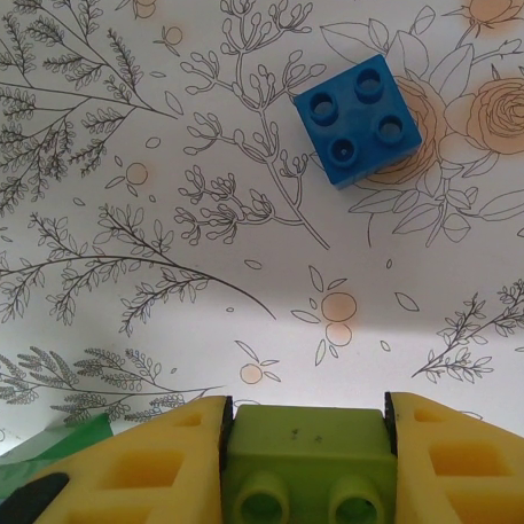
Hey, how wide's the loose blue square brick located at (357,118)?

I'd put it at 1.2 inches.

Of the two, the loose blue square brick located at (357,118) and the single lime-green brick located at (307,438), which is closest to the camera?

The nearer one is the single lime-green brick.

